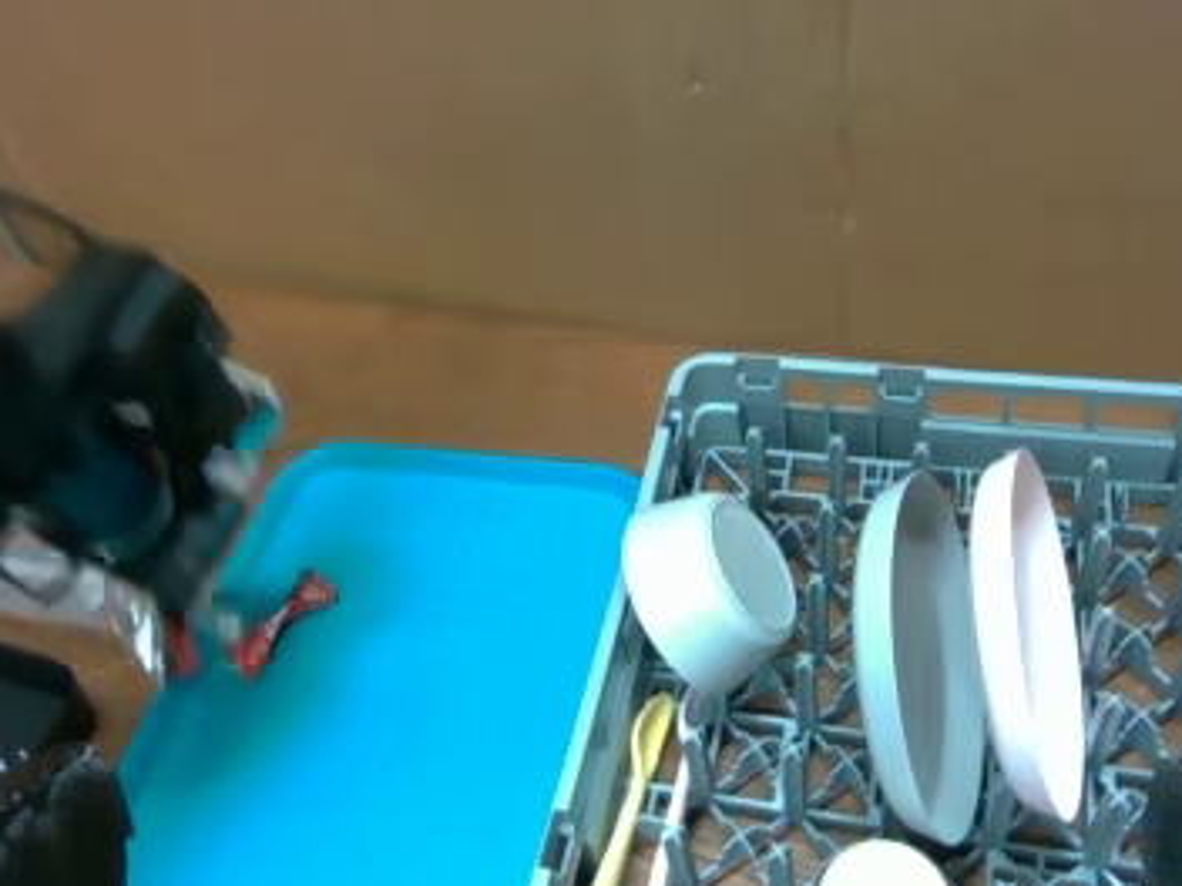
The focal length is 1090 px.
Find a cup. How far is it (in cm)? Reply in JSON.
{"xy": [713, 592], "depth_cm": 58.6}
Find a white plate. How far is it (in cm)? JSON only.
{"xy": [928, 756], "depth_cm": 53.5}
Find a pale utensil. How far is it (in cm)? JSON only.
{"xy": [653, 723], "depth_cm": 63.2}
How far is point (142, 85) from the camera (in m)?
0.904
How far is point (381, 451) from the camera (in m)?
0.846
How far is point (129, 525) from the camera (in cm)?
53.5
